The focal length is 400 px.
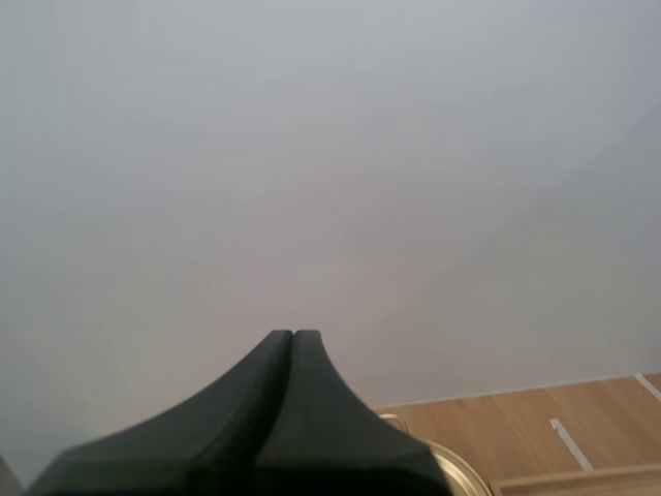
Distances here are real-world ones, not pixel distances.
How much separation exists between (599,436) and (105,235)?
0.659m

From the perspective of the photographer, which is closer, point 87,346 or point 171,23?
point 171,23

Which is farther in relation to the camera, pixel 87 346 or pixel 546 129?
pixel 87 346

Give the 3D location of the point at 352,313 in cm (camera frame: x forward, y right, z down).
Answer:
(52.3, 1.9, 8.6)

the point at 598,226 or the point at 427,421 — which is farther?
the point at 427,421

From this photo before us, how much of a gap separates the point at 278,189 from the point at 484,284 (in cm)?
28.8

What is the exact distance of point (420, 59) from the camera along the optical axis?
15.79 inches

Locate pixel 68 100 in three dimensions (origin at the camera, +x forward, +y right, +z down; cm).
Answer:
(39.1, -26.5, -14.4)

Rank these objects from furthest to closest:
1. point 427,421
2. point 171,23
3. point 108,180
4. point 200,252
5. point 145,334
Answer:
point 427,421, point 145,334, point 200,252, point 108,180, point 171,23

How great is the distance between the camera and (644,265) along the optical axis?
52.4 cm

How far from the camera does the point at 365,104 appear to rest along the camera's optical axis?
0.416 m

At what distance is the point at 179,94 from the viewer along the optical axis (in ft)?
1.301

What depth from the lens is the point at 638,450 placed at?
0.494 metres

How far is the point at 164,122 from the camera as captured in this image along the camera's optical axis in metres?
0.406

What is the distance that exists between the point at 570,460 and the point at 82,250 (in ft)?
2.086

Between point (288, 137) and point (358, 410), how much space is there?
1.261 feet

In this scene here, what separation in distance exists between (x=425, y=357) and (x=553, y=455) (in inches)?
7.62

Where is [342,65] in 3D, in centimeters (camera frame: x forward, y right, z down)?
(39.8, 0.4, -18.0)

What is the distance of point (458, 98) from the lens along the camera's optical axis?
42.0cm

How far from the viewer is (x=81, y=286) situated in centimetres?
47.7

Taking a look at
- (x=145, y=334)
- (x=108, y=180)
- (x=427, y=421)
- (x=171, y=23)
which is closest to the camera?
(x=171, y=23)

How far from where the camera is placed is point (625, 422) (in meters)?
0.532

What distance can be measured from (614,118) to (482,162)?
152 millimetres
